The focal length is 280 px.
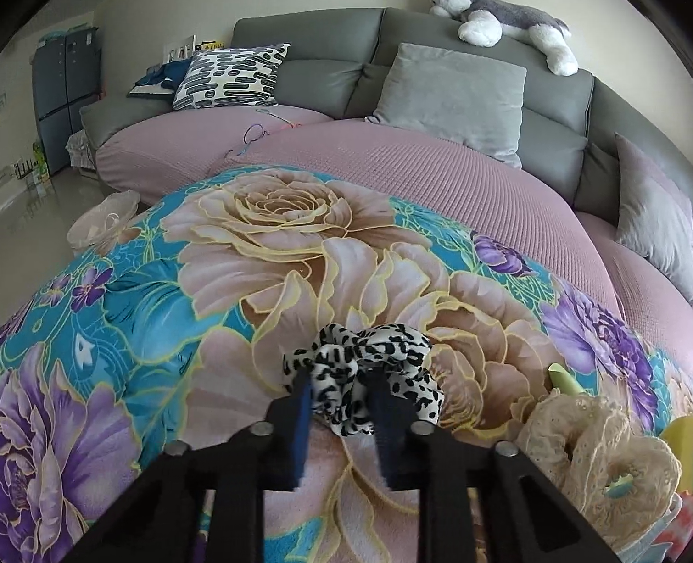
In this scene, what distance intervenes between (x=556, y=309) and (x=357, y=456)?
223 millimetres

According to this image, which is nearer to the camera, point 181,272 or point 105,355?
point 105,355

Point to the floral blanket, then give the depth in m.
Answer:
(155,286), 0.162 m

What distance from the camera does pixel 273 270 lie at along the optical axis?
0.188 m

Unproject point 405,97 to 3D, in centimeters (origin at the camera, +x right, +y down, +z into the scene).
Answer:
(15.0, -47.0, 59.4)

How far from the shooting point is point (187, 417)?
0.112 meters

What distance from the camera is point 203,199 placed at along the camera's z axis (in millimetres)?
253

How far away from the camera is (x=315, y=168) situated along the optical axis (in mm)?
365

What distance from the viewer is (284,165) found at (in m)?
0.366

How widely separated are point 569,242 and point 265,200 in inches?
16.93

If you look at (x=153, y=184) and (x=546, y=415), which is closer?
(x=546, y=415)

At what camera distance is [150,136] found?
588 mm

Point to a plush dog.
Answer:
(509,20)

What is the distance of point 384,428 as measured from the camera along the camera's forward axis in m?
0.079

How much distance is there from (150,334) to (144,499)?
0.121m

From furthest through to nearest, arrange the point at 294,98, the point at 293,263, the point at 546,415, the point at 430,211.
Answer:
the point at 294,98, the point at 430,211, the point at 293,263, the point at 546,415

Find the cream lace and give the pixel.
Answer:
[605, 447]

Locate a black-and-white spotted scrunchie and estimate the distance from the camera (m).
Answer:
(384, 355), 0.119 m

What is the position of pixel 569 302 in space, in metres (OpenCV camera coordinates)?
(0.229, 0.016, 0.222)

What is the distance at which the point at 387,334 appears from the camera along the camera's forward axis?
0.416 ft

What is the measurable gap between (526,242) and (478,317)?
18.8cm
